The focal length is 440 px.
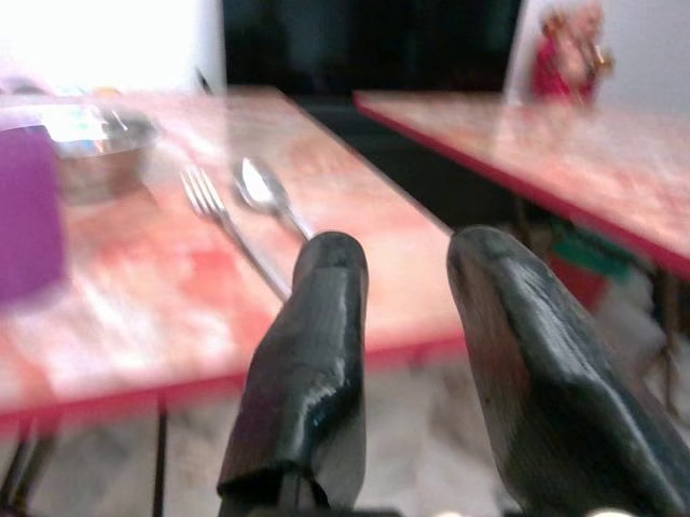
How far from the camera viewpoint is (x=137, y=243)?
30.4cm

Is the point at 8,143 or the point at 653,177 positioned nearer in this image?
the point at 8,143

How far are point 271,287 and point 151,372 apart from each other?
3.49 inches

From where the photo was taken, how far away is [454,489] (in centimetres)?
94.8

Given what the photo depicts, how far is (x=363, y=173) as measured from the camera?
1.577 feet

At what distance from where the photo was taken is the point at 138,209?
35.5cm

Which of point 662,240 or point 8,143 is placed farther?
point 662,240

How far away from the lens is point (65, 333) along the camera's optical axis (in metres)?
0.215

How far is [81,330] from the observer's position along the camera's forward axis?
8.61 inches

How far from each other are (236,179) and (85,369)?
245mm

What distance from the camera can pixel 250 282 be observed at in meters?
0.270

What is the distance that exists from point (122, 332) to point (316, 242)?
0.544 ft

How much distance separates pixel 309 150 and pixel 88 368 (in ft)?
1.351

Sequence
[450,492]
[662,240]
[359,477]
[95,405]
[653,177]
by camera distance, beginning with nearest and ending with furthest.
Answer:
1. [359,477]
2. [95,405]
3. [662,240]
4. [653,177]
5. [450,492]

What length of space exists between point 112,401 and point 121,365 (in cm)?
1.7

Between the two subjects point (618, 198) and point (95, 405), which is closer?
point (95, 405)

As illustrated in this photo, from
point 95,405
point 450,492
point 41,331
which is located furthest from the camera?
point 450,492

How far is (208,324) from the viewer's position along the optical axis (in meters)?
0.231

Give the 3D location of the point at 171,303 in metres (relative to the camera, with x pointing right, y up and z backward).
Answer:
(-0.098, -0.028, -0.245)

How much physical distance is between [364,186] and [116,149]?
8.94 inches

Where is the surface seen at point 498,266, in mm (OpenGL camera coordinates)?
(27, -2, -76)

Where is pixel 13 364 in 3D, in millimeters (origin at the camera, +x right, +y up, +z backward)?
(-149, -50, -194)

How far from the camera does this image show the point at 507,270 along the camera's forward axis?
0.242 feet
